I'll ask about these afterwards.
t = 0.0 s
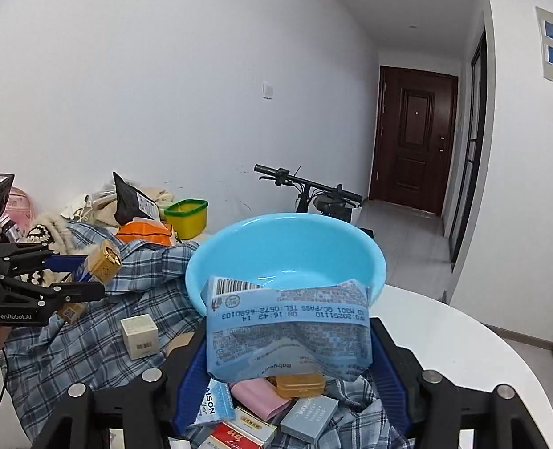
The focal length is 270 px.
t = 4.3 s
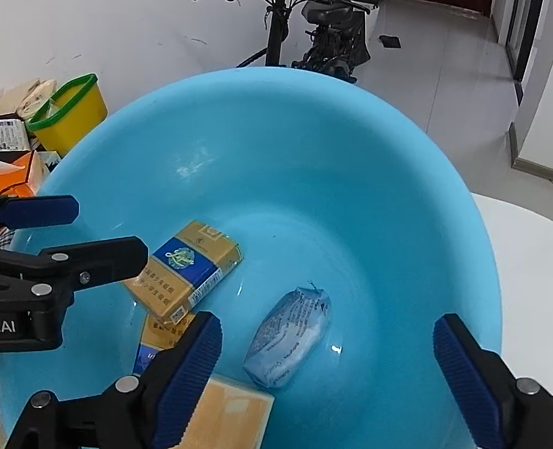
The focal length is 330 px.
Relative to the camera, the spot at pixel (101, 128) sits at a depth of 8.9 in.
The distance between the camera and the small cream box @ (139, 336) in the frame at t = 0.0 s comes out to 13.4 in.
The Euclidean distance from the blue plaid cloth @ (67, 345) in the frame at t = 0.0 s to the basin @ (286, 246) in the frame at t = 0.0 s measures 18.3 in.
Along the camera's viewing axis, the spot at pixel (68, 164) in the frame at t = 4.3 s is 8.6 in out.
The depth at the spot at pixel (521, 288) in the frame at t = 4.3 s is 9.3 in.
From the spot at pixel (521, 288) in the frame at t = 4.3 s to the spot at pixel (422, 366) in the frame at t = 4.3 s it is 7.3 in.
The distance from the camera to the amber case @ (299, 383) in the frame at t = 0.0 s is 11.4 in.
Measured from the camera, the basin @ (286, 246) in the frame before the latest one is 21.6 in away.
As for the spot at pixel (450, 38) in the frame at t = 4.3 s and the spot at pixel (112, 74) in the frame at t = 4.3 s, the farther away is the spot at pixel (450, 38) in the frame at t = 4.3 s.
